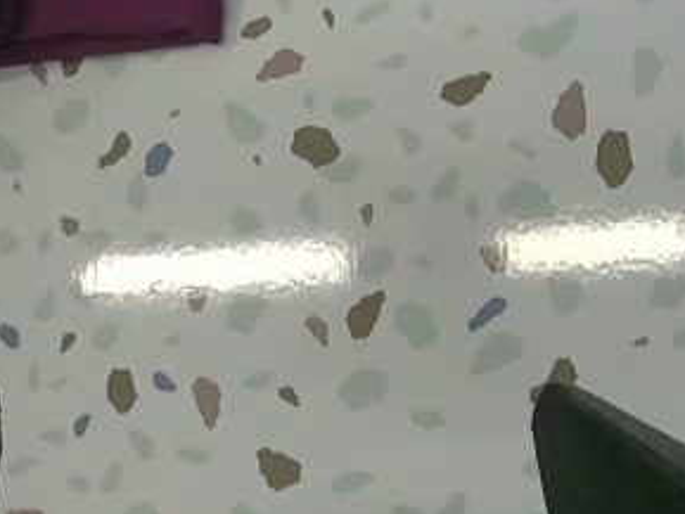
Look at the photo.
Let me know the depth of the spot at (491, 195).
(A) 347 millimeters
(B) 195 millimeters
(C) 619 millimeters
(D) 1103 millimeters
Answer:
A
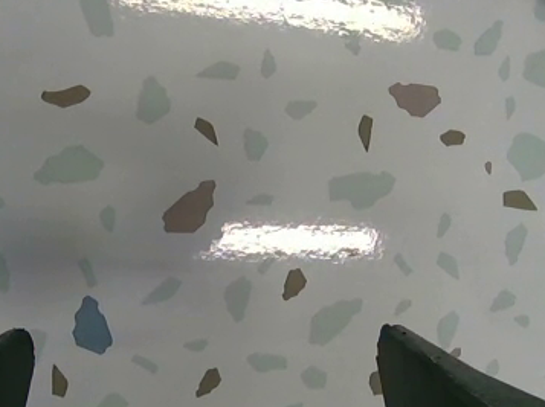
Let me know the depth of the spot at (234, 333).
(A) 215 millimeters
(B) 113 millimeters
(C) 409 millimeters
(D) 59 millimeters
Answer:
A
